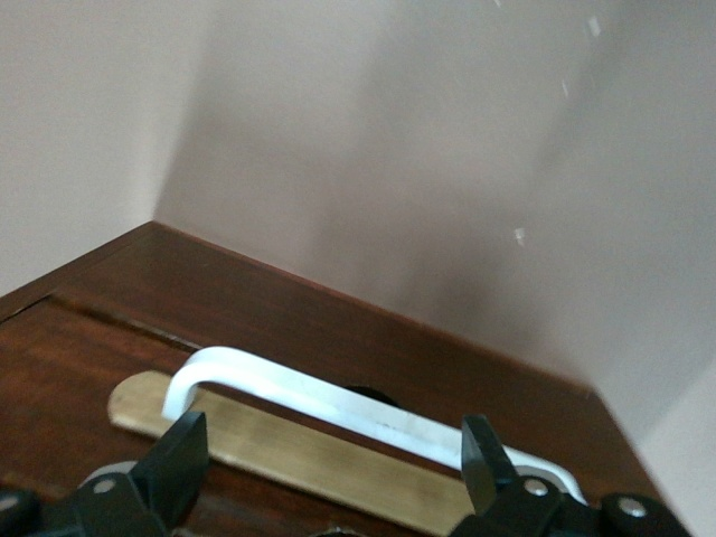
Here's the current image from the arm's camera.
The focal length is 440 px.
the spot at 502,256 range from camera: 0.29 m
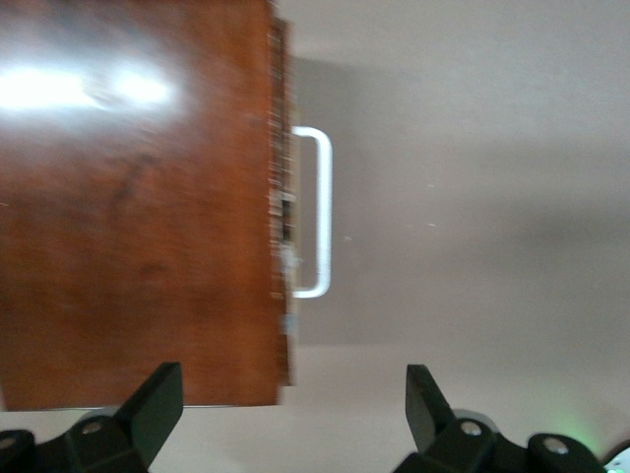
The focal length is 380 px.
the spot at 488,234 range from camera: 0.55 m
